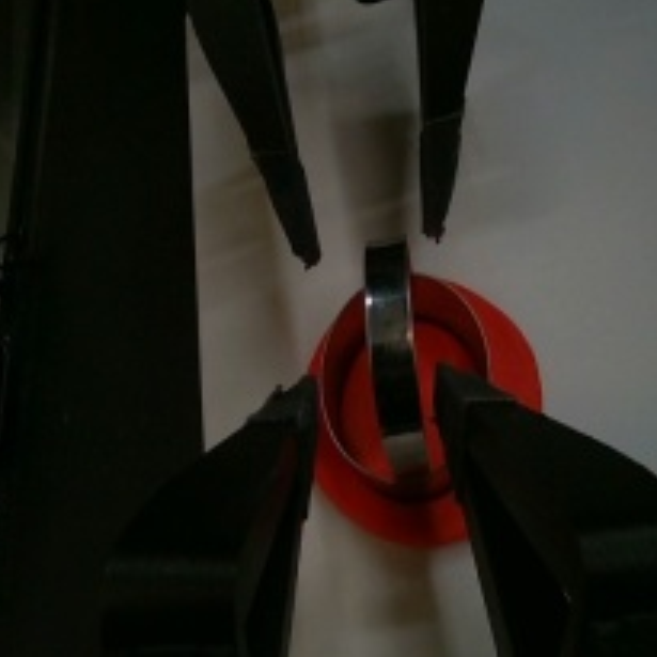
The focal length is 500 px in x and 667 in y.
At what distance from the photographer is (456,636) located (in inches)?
6.20

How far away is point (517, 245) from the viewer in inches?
7.72

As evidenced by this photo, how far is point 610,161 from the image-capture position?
198 millimetres

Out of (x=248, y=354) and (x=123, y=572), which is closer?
(x=123, y=572)

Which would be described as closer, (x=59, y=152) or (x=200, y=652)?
(x=200, y=652)

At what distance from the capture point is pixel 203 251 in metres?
0.231

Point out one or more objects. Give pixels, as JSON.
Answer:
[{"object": "cutter", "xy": [386, 360]}]

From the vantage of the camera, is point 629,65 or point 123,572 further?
point 629,65

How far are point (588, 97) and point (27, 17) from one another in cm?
33.2

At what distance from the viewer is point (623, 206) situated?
0.191 m

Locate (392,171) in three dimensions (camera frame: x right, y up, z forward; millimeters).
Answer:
(28, 52, 221)

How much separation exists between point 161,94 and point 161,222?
0.064 metres

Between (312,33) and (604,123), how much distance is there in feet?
0.472

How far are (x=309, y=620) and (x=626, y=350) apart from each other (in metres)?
0.132

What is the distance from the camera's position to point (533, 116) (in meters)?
0.213

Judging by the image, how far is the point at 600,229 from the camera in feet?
0.625

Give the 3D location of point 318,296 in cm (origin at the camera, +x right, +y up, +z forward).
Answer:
(-0.4, 1.0, 20.8)

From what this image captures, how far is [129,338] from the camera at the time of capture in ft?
0.741
